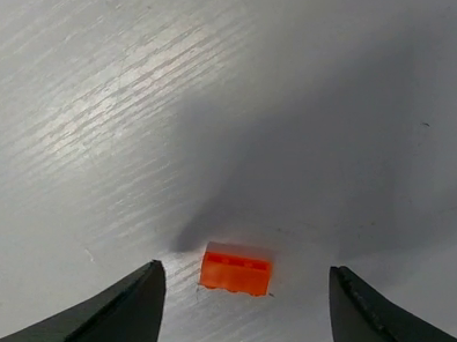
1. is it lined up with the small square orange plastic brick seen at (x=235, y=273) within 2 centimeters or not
yep
